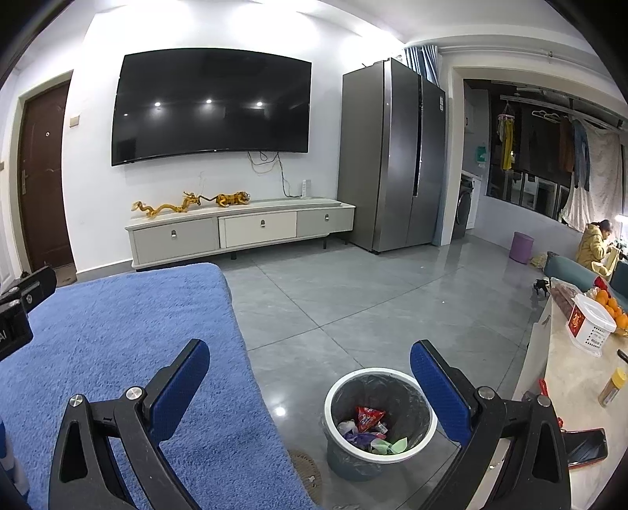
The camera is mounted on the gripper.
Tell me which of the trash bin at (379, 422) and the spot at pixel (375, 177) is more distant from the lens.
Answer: the spot at pixel (375, 177)
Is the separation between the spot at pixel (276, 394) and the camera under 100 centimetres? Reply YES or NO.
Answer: YES
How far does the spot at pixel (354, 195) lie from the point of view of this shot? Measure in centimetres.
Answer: 206.9 centimetres
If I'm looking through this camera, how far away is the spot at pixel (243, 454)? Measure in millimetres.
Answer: 168 millimetres
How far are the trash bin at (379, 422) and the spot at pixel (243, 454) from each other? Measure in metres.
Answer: 0.479 metres
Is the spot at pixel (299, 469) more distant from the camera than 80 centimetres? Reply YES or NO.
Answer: NO
